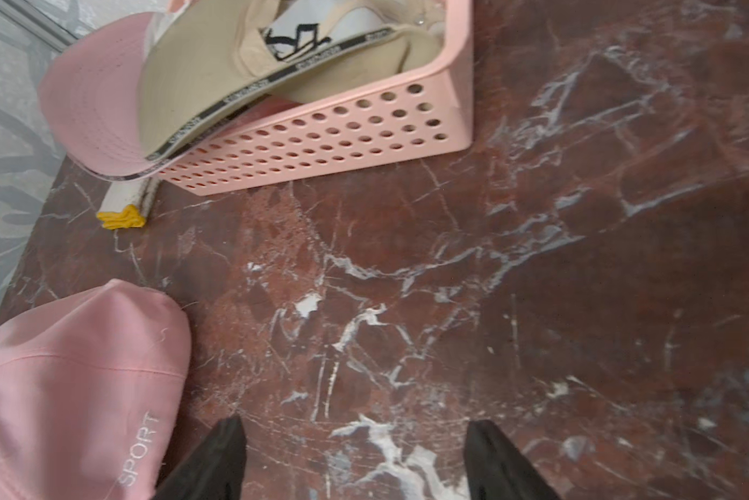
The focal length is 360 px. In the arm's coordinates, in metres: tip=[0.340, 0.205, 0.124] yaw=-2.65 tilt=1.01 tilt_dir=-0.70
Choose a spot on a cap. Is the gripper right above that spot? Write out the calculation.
Cap: at (43, 403)
Going straight down, the gripper lands at: (466, 423)
Error right in the image ≈ -0.234 m
Error up in the image ≈ 0.005 m
Image right, in the arm's axes = (cos(yaw), sin(yaw)) = (cos(-2.65), sin(-2.65)) = (-0.882, -0.472)
Image up, in the arm's axes = (-sin(yaw), cos(yaw)) = (0.472, -0.882)
Move = error right · image right + error up · image up = -0.234 · (-0.882, -0.472) + 0.005 · (0.472, -0.882) = (0.209, 0.106) m
Target = tip + move = (0.340, 0.205) + (0.209, 0.106) = (0.549, 0.311) m
Length of the move = √(0.209² + 0.106²) = 0.234 m
Lined up (within 0.02 m)? 0.234 ≥ 0.02, so no
